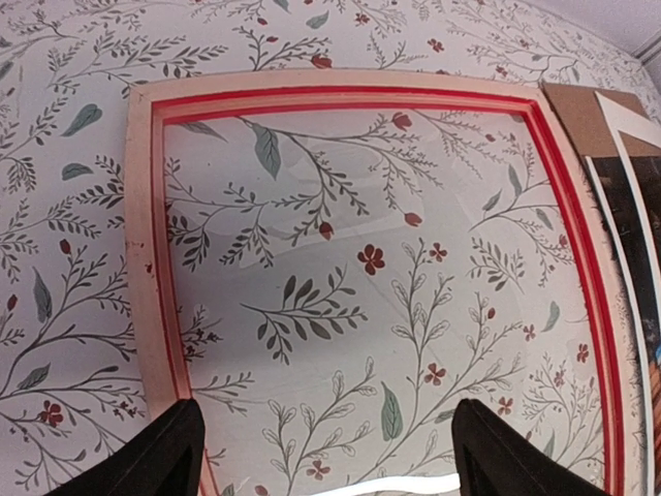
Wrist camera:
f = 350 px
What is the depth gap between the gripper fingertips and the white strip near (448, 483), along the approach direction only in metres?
The white strip near (448, 483) lies ahead of the gripper tips, along the gripper axis, by 0.032 meters.
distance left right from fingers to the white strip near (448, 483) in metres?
Measured left/right from the fingertips, the white strip near (448, 483) sits 0.075 meters to the right.
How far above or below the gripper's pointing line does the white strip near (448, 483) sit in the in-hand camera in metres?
The vertical component of the white strip near (448, 483)'s offset from the gripper axis, in the wrist image, is 0.123 meters down.
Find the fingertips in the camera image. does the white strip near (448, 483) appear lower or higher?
The white strip near (448, 483) is lower in the camera image.
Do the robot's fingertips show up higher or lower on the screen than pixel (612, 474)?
In the picture, the robot's fingertips appear higher than pixel (612, 474).
